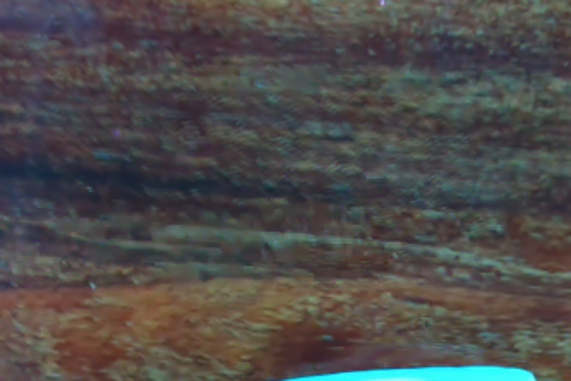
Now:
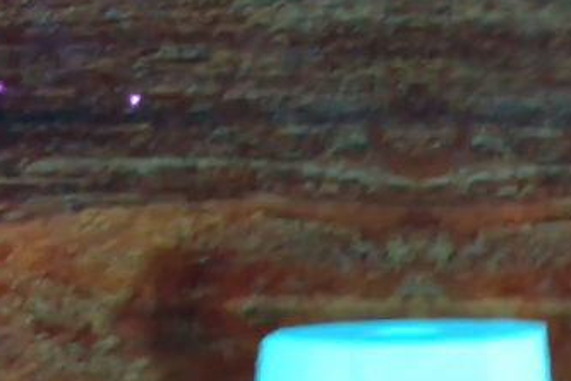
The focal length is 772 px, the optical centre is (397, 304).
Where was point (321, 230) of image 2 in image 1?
[450, 317]
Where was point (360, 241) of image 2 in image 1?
[488, 330]
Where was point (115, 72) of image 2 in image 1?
[258, 145]
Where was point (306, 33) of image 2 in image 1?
[453, 119]
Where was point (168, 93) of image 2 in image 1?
[310, 169]
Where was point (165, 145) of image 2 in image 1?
[301, 220]
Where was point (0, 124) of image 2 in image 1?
[134, 187]
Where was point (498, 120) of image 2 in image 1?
out of view
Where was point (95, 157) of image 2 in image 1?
[227, 226]
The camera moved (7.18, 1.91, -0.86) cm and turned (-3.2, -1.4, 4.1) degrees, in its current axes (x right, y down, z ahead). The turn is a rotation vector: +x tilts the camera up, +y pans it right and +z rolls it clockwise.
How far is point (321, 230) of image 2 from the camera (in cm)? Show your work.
Same point in image 1: (450, 317)
Lens distortion: small
With the camera's turn undone = (450, 317) rotated by (3.2, 1.4, -4.1) degrees = (468, 269)
Shift in x = 468 − 321 = 147 px
Pixels from centre = 468 − 397 = 71 px
Depth = (focal length × move right − pixels from centre × move ahead) / shift = (772 × 7.18 − 71 × (-0.86)) / 147 = (5542.96 − (-61.06)) / 147 = 5604.02 / 147 = 38.1 cm
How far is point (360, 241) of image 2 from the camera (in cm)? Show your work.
Same point in image 1: (488, 330)
Lens distortion: small
With the camera's turn undone = (488, 330) rotated by (3.2, 1.4, -4.1) degrees = (507, 280)
Shift in x = 507 − 360 = 147 px
Pixels from centre = 507 − 397 = 110 px
Depth = (focal length × move right − pixels from centre × move ahead) / shift = (772 × 7.18 − 110 × (-0.86)) / 147 = (5542.96 − (-94.6)) / 147 = 5637.56 / 147 = 38.4 cm
